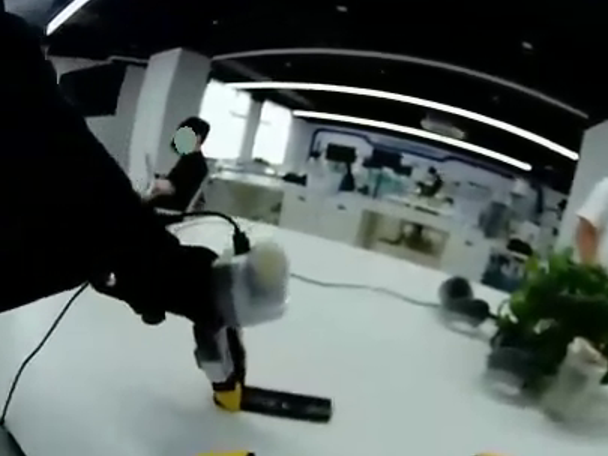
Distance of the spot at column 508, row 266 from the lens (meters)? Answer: About 2.447 m
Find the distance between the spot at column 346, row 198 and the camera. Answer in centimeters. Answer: About 280.7 cm
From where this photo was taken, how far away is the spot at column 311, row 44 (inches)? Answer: About 135.1 in
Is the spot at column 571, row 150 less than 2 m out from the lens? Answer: No
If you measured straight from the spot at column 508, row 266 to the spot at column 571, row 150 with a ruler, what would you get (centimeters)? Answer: About 237.8 cm
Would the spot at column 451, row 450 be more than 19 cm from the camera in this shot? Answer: Yes
